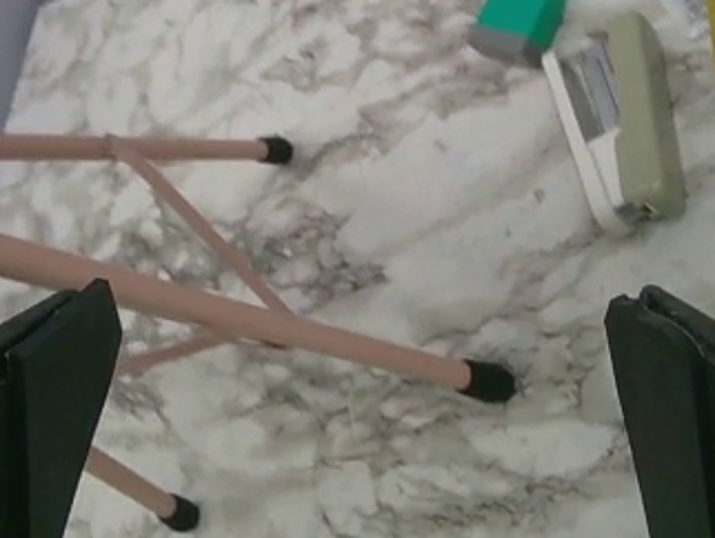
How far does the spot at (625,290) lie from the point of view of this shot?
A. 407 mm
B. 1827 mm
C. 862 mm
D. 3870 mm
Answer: A
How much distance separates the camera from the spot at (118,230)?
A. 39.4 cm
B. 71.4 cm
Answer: B
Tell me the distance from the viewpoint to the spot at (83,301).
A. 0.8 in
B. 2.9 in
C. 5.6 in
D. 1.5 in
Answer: C
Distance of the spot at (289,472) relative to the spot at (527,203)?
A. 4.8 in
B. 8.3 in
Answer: B
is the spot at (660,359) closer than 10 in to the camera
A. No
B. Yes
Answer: B
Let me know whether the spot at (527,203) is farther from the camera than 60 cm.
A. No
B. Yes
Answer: A
